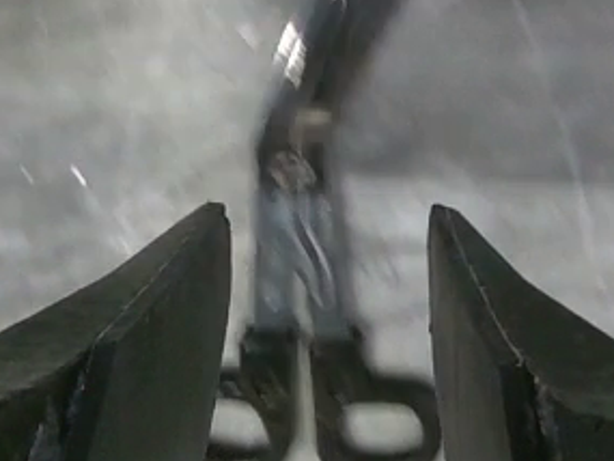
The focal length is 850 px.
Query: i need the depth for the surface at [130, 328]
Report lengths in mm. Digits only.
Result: 93
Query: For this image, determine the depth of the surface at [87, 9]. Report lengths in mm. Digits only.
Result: 150
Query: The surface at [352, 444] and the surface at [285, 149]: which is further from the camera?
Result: surface at [352, 444]
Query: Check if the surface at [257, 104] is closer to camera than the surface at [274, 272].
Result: yes
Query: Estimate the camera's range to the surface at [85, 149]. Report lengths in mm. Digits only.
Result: 169
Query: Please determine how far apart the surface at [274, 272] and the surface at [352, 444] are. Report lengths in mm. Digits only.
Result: 56
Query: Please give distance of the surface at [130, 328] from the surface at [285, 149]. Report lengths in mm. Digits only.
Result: 77
